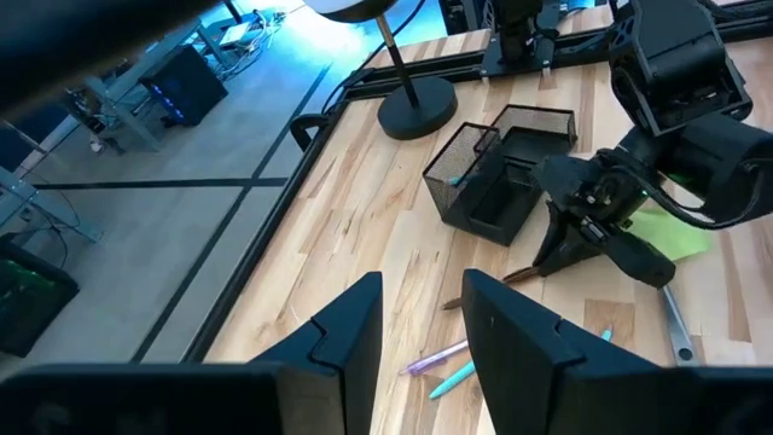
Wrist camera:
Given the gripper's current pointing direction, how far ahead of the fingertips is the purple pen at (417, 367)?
roughly 26.2 cm
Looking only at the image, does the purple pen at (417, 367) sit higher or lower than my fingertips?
lower
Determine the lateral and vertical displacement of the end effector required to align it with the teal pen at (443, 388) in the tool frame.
right by 4.7 cm, then down by 25.3 cm
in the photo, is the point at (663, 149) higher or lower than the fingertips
higher
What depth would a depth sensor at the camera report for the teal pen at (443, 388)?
roughly 41.4 cm
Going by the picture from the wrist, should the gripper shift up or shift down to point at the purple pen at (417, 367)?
down
